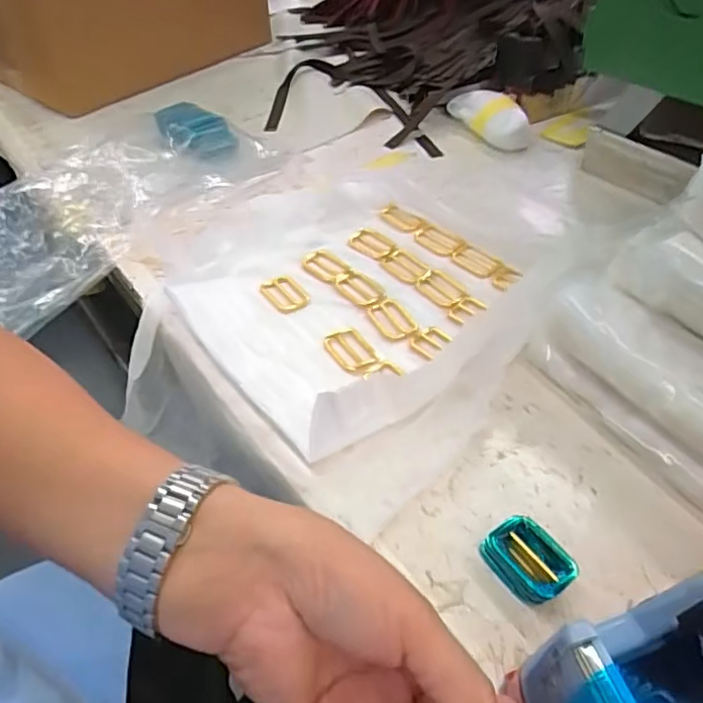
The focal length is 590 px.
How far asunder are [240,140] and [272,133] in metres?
0.072

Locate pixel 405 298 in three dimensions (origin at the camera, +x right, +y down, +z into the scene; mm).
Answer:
(47, -46, 511)

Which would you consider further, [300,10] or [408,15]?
[300,10]

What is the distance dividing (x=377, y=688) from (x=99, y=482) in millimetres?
156

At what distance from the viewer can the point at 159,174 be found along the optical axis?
0.654 m

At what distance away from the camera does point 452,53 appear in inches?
32.32

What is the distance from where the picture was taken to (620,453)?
392 millimetres

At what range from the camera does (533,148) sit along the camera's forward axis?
0.677 metres

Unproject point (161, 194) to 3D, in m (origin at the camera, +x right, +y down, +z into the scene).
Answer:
(-0.205, -0.169, 0.632)

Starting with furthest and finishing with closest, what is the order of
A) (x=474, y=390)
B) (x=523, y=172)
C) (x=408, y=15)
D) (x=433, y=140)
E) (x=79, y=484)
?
(x=408, y=15) → (x=433, y=140) → (x=523, y=172) → (x=474, y=390) → (x=79, y=484)

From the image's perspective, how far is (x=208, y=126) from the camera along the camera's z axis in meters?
0.700

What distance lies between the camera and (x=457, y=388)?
43.0 cm

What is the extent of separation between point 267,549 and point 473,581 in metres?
0.156

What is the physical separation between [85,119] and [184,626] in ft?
2.441

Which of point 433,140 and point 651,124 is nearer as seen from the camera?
point 651,124

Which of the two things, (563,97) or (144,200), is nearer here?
(144,200)

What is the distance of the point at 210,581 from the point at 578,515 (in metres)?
0.238

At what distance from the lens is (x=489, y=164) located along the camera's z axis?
0.663 meters

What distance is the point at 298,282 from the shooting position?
0.528 metres

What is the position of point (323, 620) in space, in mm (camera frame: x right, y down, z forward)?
(-11, 108, 235)

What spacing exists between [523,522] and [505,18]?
2.457 ft

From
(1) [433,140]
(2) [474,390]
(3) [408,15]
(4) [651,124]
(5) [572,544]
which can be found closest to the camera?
(5) [572,544]

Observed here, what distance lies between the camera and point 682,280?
1.197 feet
